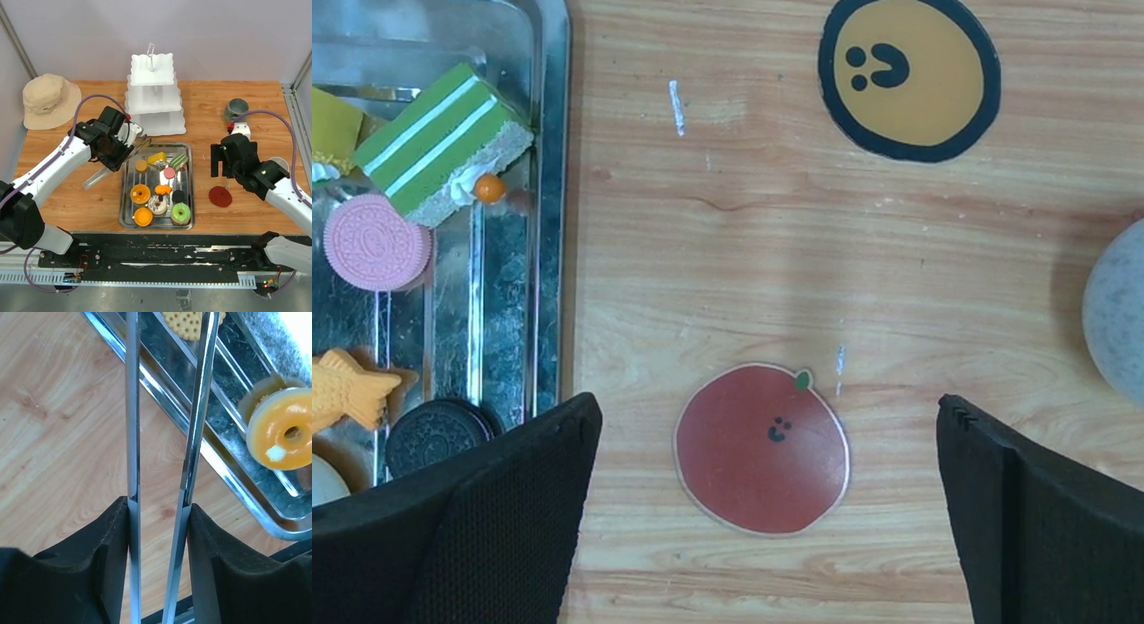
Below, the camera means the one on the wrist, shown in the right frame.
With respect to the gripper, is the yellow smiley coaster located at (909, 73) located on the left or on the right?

right

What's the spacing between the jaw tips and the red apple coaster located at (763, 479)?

approximately 156 mm

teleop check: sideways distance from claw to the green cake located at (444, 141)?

left: 142 mm

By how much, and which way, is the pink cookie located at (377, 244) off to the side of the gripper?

left: 186 mm

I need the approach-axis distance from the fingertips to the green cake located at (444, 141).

approximately 144 mm

